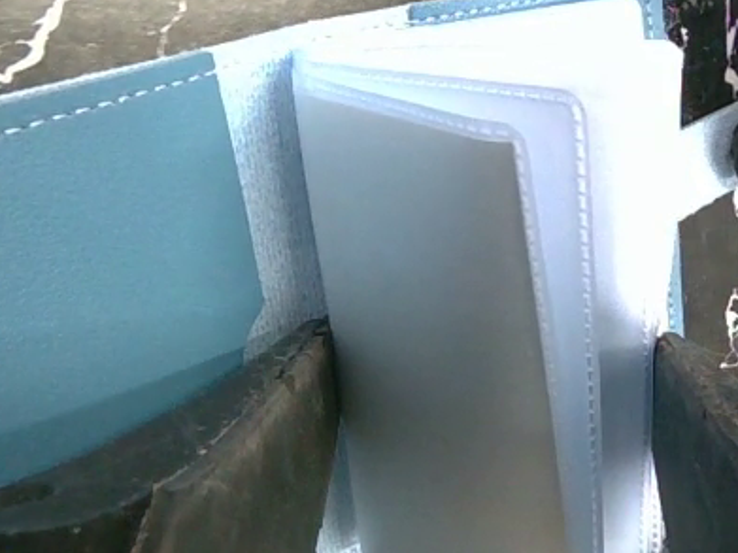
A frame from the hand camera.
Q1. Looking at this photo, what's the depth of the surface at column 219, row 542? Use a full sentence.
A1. The distance between the lens and the surface at column 219, row 542 is 0.087 m.

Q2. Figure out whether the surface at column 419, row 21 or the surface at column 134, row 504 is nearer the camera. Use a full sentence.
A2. Checking the surface at column 134, row 504 against the surface at column 419, row 21, the one with less depth is the surface at column 134, row 504.

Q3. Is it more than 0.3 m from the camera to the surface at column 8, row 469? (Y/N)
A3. N

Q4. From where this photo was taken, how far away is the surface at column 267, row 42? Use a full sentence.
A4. The camera is separated from the surface at column 267, row 42 by 0.139 m.

